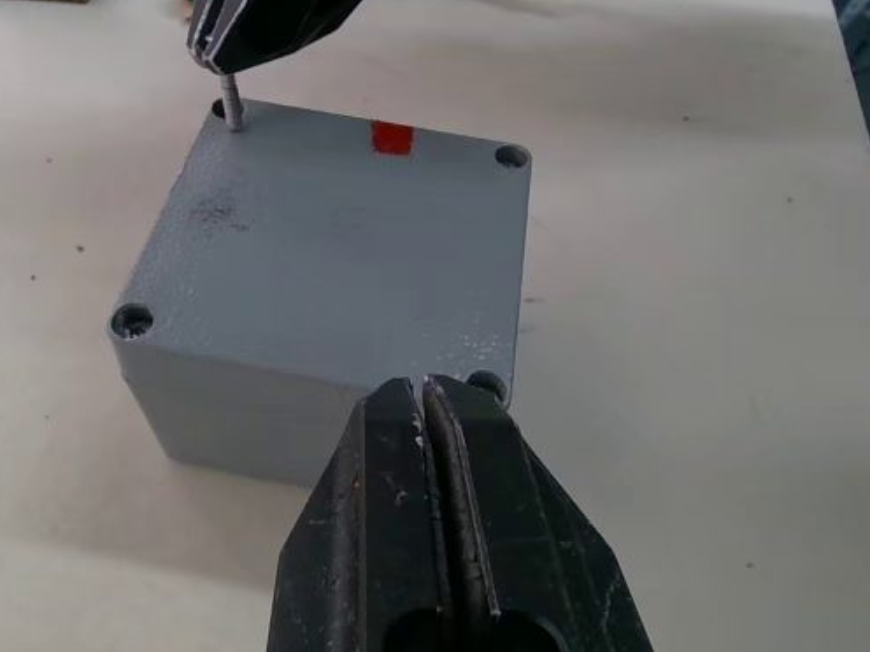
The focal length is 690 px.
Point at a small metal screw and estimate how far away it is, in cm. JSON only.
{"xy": [230, 104], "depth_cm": 15.5}
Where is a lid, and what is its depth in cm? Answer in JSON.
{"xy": [334, 240], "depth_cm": 14.1}
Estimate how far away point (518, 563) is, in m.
0.061
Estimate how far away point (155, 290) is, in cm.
13.2
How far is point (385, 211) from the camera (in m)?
0.147
